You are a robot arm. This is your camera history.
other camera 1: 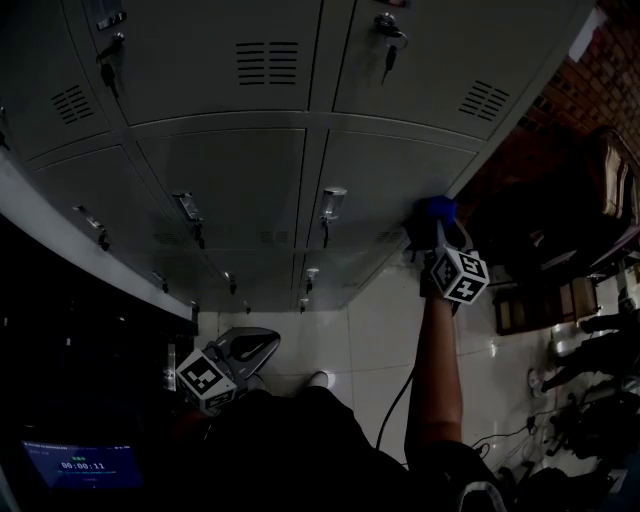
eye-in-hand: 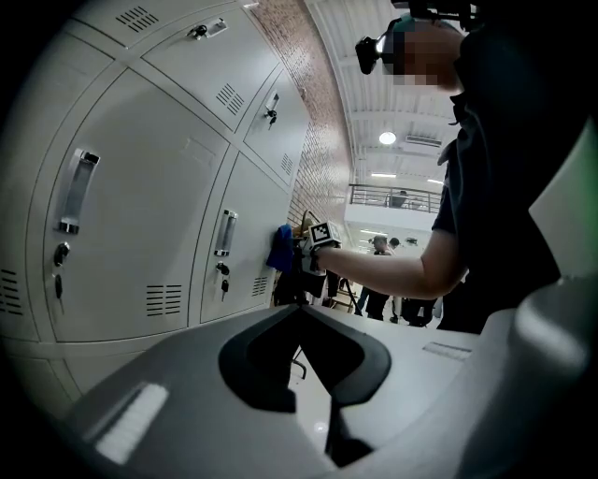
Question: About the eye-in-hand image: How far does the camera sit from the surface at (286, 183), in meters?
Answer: 0.508

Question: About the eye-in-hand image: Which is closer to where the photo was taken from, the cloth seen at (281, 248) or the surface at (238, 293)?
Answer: surface at (238, 293)

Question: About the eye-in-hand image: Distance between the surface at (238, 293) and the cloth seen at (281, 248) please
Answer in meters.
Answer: 0.206

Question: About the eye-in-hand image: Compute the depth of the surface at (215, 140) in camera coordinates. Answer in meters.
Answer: 0.234

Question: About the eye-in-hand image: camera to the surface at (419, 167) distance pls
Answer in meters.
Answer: 4.100

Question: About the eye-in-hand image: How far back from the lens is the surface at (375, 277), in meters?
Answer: 0.327

